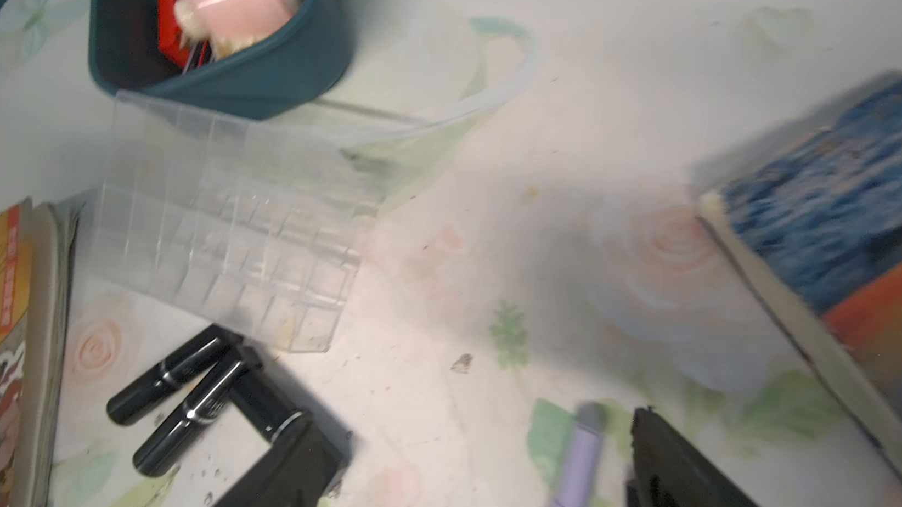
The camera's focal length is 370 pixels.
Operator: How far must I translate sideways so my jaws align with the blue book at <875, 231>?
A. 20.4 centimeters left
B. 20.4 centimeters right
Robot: B.
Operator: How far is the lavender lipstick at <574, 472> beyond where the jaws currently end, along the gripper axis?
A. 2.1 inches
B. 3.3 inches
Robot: A.
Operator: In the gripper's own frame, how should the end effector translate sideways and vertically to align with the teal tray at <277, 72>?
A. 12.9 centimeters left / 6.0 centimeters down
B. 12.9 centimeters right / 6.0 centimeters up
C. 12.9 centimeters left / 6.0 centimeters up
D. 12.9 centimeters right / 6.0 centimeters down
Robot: C.
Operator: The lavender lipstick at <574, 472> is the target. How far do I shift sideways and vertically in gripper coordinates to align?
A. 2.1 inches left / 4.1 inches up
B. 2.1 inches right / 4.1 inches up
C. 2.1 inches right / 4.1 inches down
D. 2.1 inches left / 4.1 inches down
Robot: C.
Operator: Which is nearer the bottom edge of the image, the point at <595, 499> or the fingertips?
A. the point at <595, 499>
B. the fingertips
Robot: A.
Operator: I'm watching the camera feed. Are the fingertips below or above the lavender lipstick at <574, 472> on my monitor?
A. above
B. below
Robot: A.
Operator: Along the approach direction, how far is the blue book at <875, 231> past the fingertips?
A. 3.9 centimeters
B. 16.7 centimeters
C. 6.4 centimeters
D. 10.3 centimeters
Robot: D.
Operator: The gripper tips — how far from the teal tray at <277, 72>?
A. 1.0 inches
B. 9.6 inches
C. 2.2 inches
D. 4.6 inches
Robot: B.
